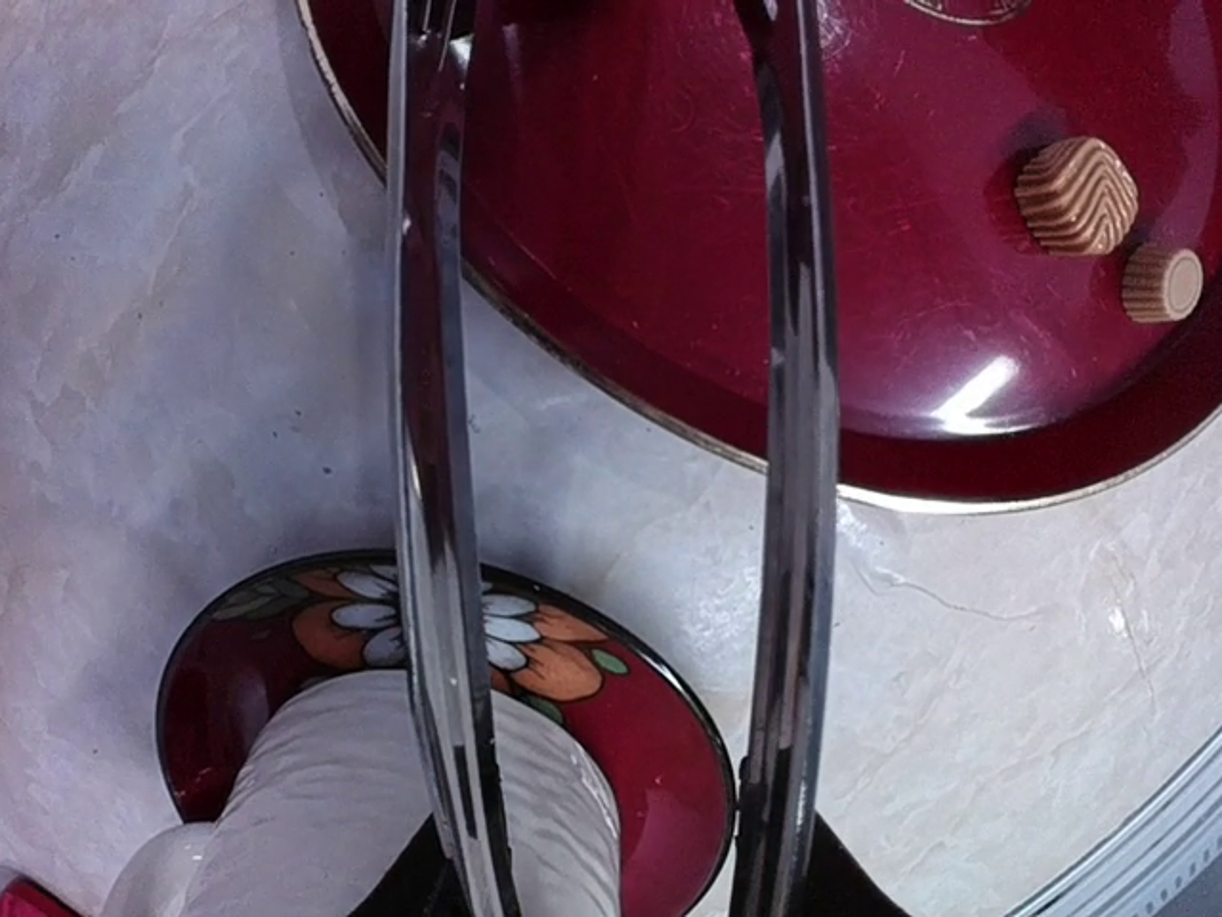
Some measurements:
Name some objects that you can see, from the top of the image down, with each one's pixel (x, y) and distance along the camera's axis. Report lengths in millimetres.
red round tray: [613, 201], 134 mm
red floral saucer: [285, 629], 146 mm
white ribbed cup: [333, 788], 111 mm

